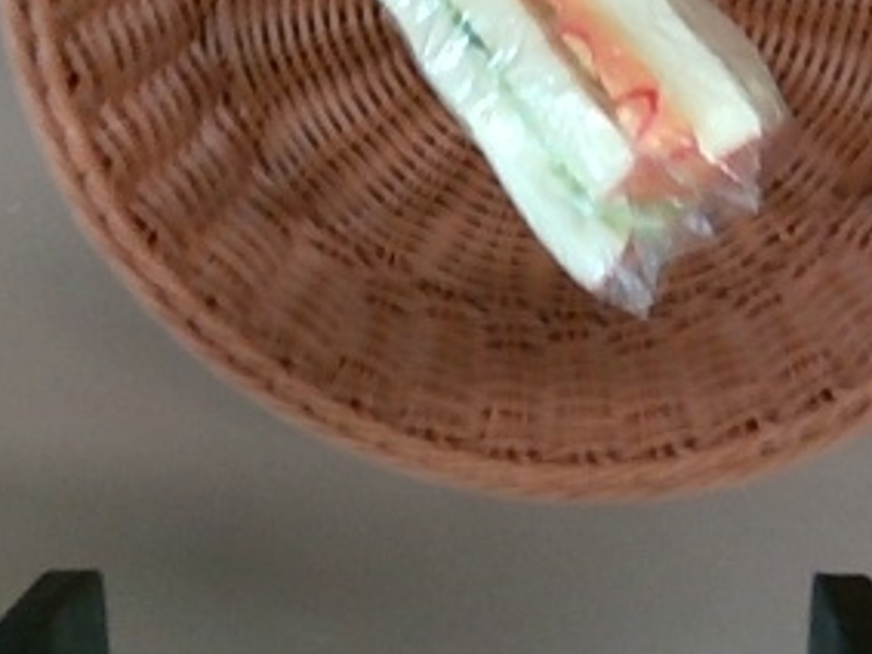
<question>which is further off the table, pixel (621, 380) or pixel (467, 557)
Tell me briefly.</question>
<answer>Of pixel (621, 380) and pixel (467, 557), pixel (621, 380) is higher.</answer>
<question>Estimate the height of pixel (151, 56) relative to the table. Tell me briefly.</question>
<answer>Pixel (151, 56) is 2.7 centimeters above the table.</answer>
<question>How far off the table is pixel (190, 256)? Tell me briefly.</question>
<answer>Relative to the table, the height of pixel (190, 256) is 4.4 centimeters.</answer>
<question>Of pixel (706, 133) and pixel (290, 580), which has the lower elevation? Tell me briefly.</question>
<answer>The one that's lower is pixel (290, 580).</answer>
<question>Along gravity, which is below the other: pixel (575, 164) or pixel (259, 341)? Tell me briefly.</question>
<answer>The one that's lower is pixel (259, 341).</answer>
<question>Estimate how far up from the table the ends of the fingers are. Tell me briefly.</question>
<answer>The tool tip's height over the table is 21.4 centimeters.</answer>
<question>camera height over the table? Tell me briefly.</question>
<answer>The camera is 34.8 centimeters above the table.</answer>
